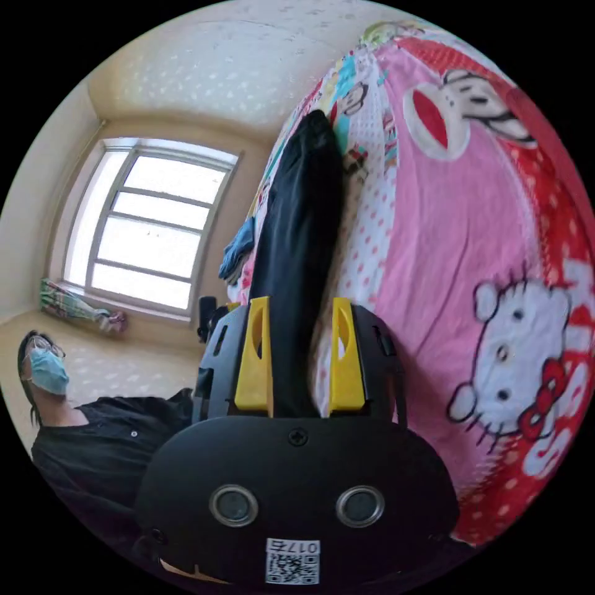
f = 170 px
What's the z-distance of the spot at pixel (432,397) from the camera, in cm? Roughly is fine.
9 cm

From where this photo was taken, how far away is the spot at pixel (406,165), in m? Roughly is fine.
0.14 m

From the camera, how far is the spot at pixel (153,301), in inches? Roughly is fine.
69 in

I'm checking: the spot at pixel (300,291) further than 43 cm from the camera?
no

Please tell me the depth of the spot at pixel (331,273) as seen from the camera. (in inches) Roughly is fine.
9 in

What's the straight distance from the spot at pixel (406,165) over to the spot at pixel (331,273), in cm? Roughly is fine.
18 cm

